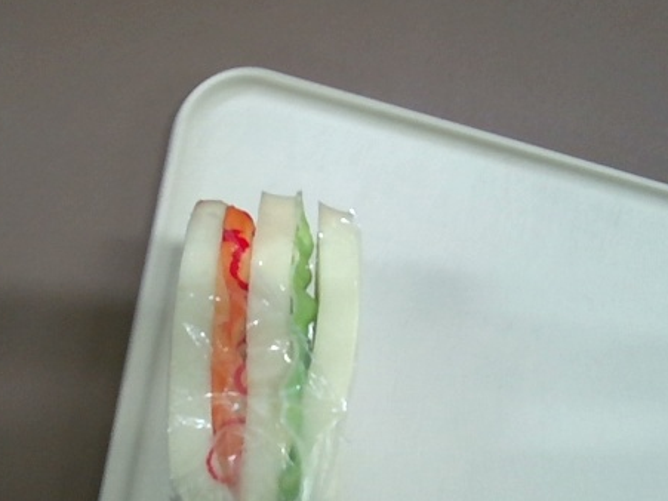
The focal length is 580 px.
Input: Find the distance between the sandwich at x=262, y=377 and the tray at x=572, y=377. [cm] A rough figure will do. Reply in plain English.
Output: About 24cm, straight-line.
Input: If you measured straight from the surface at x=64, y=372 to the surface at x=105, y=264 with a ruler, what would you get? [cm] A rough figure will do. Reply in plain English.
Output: Around 5cm.
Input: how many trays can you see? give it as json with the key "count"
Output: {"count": 1}
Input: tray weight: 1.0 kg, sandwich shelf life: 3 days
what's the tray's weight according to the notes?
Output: 1.0 kg
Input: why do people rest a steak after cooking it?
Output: so it keeps its juices
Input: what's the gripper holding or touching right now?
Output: no gripper is visible in the photo, so i can't see it holding or touching anything.
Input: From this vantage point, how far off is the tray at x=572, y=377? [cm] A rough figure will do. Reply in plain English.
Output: 31cm, roughly.
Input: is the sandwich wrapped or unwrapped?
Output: it's wrapped in clear plastic.
